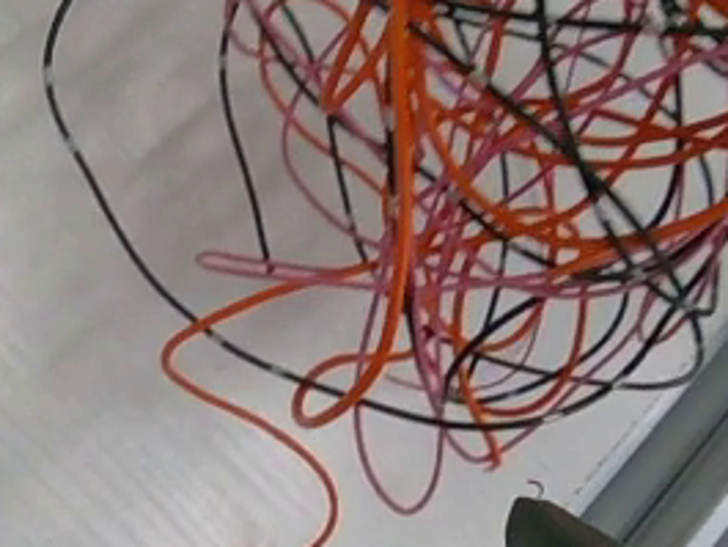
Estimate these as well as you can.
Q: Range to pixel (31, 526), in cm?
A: The depth is 23.6 cm.
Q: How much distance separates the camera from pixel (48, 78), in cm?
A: Maybe 24.7 cm.
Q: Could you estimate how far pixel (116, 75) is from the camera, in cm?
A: That's 25.5 cm.
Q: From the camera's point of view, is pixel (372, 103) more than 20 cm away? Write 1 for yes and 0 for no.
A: 1
